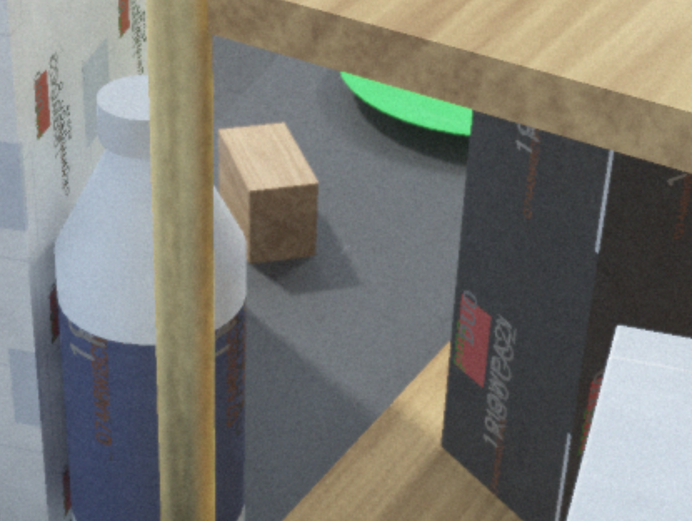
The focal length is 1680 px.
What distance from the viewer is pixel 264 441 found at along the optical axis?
0.65 metres

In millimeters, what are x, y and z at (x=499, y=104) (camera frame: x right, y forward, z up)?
(36, 394, 36)

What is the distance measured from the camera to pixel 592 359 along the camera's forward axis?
1.766 ft

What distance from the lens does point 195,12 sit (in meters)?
0.42

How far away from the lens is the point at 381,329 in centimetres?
71.4

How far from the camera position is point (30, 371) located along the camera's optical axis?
545 millimetres

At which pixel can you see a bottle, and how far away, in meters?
[125, 354], 0.523 meters

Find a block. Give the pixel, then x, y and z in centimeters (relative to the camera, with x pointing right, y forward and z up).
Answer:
(269, 191), at (-3.4, 73.7, 3.0)

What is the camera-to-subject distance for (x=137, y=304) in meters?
0.51

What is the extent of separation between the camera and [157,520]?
1.834 ft

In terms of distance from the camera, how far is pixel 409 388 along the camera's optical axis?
656 millimetres
